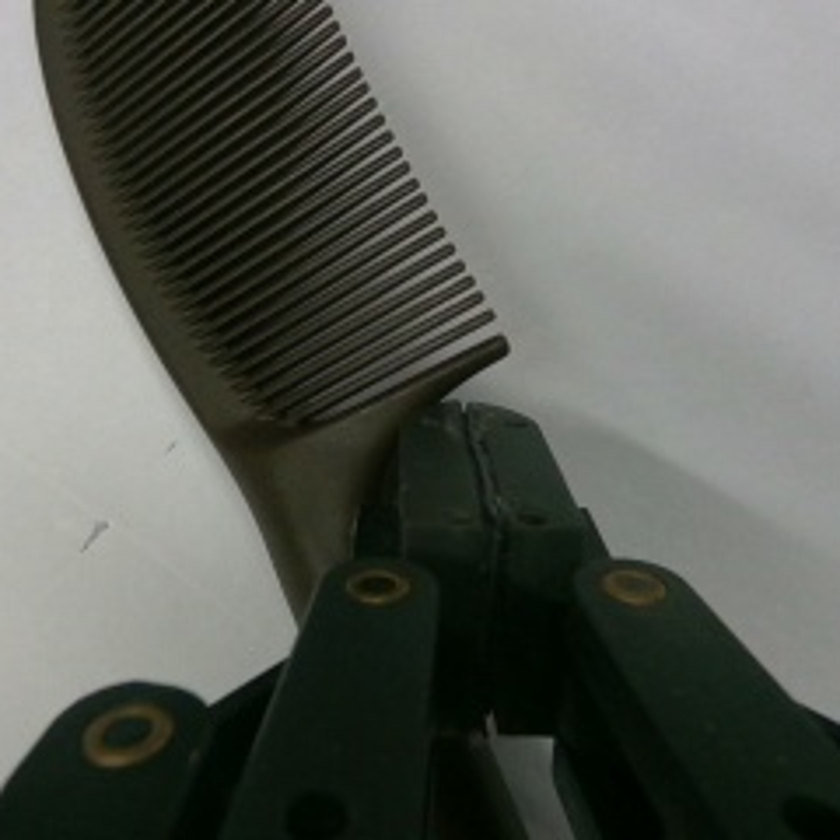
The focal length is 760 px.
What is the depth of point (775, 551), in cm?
11.3
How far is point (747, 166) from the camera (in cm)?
11.8
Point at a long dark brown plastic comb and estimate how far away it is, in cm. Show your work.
Position in the image: (313, 313)
Edges: (144, 320), (410, 179)
Size in pixels = √((410 − 144)² + (320 − 179)²) = 301 px
Actual size ≈ 3.8 cm
Depth = focal length × actual size ÷ size in pixels = 760 × 3.8 ÷ 301 = 9.6 cm
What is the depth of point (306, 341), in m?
0.094
